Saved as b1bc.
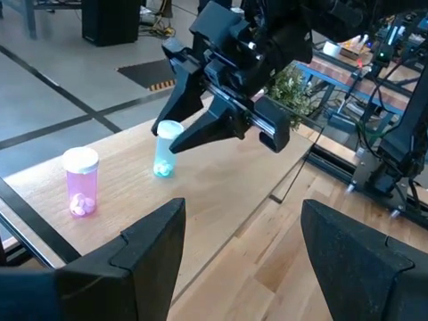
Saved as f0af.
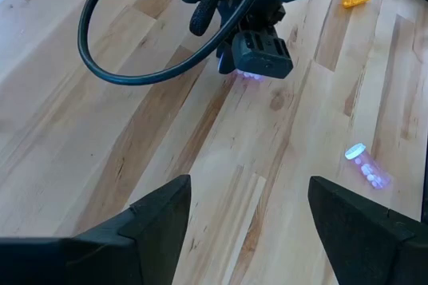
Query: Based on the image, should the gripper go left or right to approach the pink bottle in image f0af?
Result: Right.
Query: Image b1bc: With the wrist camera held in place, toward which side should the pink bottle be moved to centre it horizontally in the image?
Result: Right.
